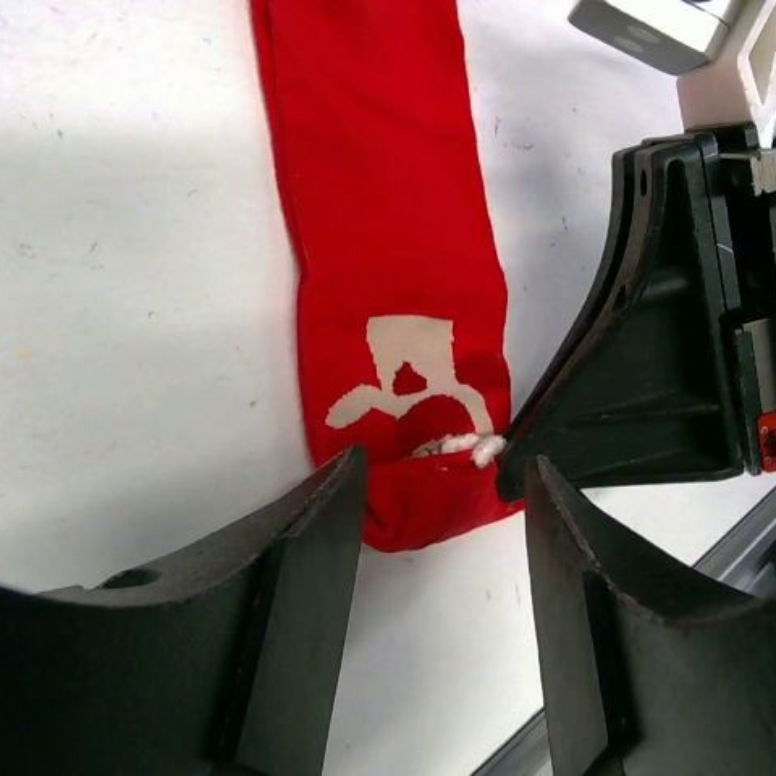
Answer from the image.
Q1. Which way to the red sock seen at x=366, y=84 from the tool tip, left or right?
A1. left

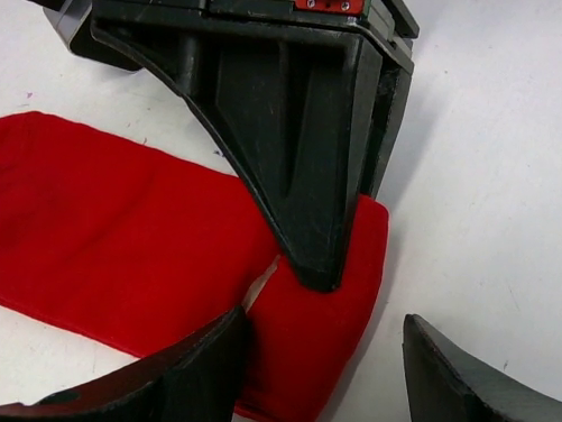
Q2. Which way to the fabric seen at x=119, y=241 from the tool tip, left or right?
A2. left

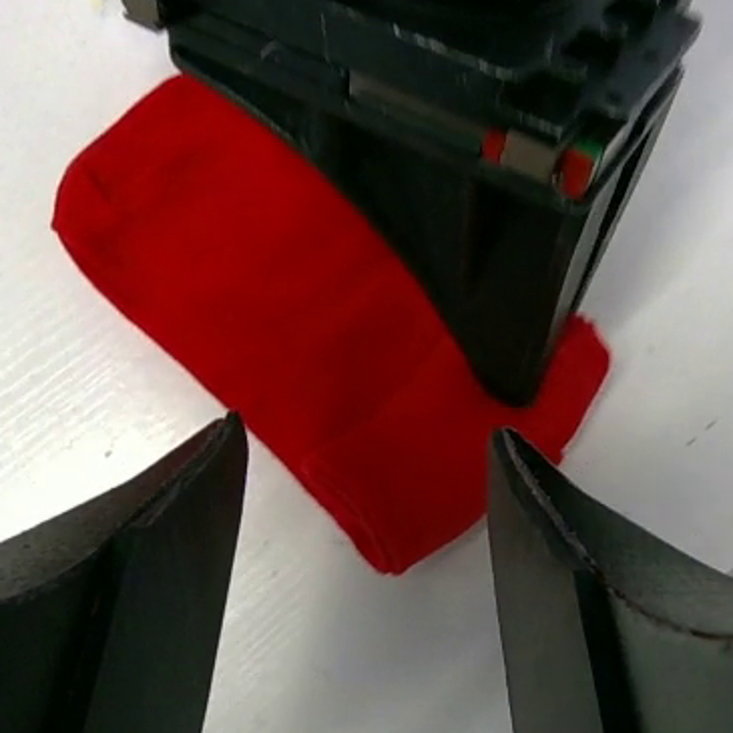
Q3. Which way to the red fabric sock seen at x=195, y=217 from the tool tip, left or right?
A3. left

